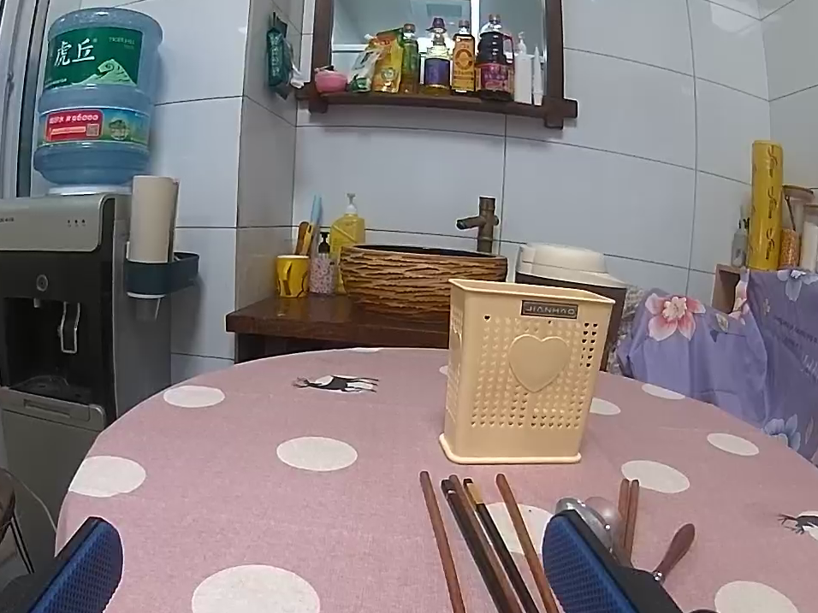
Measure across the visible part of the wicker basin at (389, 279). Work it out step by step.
Actual size ≈ 13.9 cm
Edges: (420, 315), (424, 248)
Apparent size = √((424 - 420)² + (315 - 248)²) = 67 px
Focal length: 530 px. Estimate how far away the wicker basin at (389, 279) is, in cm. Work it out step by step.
Depth = focal length · actual size / apparent size = 530 · 13.9 / 67 = 110.0 cm
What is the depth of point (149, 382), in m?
1.134
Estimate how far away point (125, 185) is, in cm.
100.1
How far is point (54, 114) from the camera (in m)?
0.864
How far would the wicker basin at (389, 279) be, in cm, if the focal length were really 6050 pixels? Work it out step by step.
Depth = focal length · actual size / apparent size = 6050 · 13.9 / 67 = 1255.1 cm
